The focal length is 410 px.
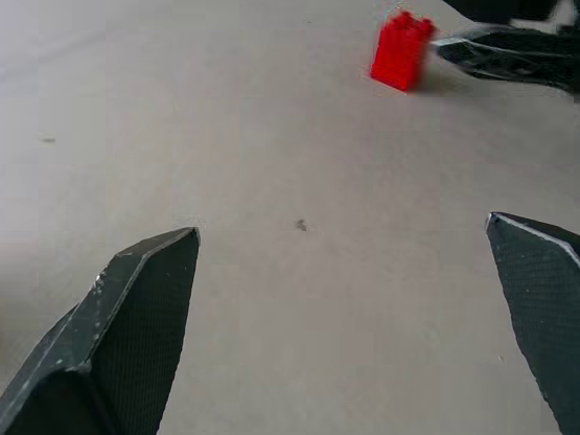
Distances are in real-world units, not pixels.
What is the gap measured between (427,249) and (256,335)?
0.093 m

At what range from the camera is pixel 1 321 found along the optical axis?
0.160m

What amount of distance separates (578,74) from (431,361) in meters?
0.203

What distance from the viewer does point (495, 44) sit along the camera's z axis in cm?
25.2

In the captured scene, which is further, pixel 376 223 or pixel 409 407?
pixel 376 223

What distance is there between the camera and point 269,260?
188 millimetres

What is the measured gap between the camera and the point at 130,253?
0.255ft

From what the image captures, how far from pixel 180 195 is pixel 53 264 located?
0.209 feet

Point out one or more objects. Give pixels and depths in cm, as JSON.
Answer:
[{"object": "red cube", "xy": [400, 52], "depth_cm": 26.8}]

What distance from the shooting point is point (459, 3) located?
0.261 metres

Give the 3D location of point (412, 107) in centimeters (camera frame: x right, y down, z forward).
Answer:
(8.4, -7.6, 28.0)

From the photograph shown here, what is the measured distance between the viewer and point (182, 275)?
92 mm

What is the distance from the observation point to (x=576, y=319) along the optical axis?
2.65 inches

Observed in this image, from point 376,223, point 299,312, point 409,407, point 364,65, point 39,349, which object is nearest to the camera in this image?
point 39,349

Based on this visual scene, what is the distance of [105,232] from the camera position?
0.191m

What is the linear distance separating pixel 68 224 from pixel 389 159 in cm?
17.2

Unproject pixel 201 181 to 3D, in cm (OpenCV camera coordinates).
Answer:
(-4.6, -1.9, 21.8)

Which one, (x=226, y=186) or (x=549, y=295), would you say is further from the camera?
(x=226, y=186)
